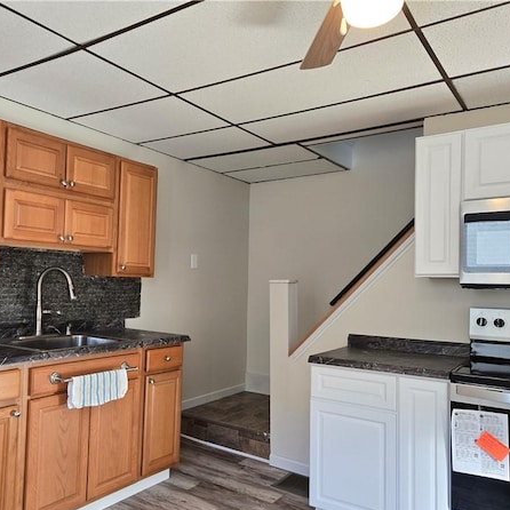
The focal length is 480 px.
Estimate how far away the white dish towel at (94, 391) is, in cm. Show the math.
Edges: (67, 394), (128, 383)
True size ≈ 32.0 cm
Size in the image = √((128 − 67)² + (394 − 383)²) = 62 px
Depth = focal length × true size / size in the image = 480 × 32.0 / 62 = 247.7 cm
